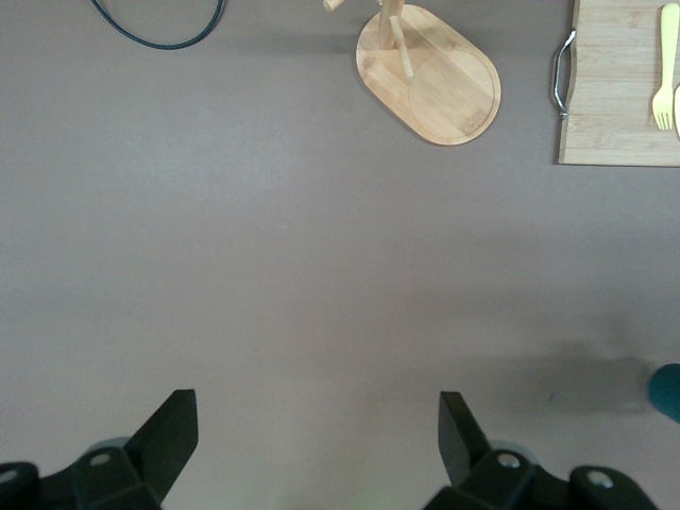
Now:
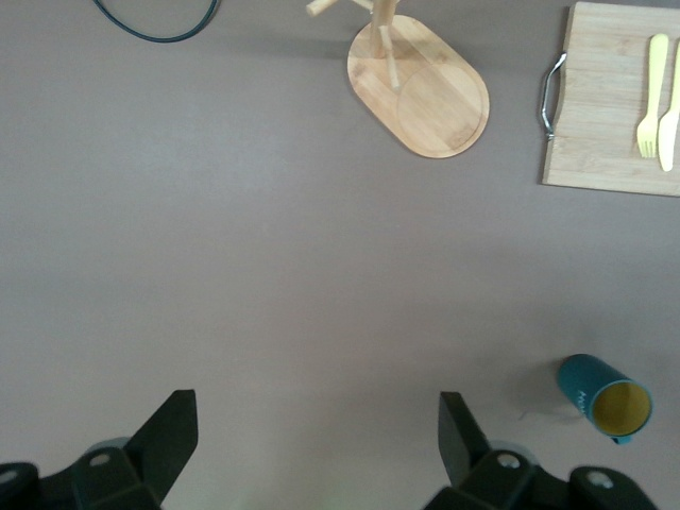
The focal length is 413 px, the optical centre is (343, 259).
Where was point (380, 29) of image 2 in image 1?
[390, 19]
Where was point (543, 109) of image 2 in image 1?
[555, 89]
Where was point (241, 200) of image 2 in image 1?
[259, 200]
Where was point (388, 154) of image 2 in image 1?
[402, 145]
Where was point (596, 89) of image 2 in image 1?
[608, 64]
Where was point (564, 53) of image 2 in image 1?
[574, 30]
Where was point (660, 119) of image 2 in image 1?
[675, 89]
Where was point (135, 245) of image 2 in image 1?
[156, 252]
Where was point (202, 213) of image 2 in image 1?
[220, 215]
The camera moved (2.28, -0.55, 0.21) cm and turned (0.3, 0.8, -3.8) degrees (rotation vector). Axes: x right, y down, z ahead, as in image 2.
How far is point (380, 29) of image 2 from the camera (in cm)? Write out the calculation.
Match in image 1: (390, 19)
Lens distortion: small
Corrected for the turn = (390, 19) rotated by (-0.3, -0.8, 3.8) degrees = (400, 26)
Parallax in x = 400 - 380 = 20 px
Pixels from centre = 400 - 343 = 57 px
Depth = (focal length * move right - pixels from centre * move ahead) / parallax = (413 * 2.28 - 57 * 0.21) / 20 = (941.64 - 11.97) / 20 = 929.67 / 20 = 46.5 cm
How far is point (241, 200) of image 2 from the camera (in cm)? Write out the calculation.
Match in image 1: (259, 200)
Lens distortion: small
Corrected for the turn = (259, 200) rotated by (-0.3, -0.8, 3.8) degrees = (257, 196)
Parallax in x = 257 - 241 = 16 px
Pixels from centre = 257 - 343 = -86 px
Depth = (focal length * move right - pixels from centre * move ahead) / parallax = (413 * 2.28 - (-86) * 0.21) / 16 = (941.64 - (-18.06)) / 16 = 959.7 / 16 = 60.0 cm
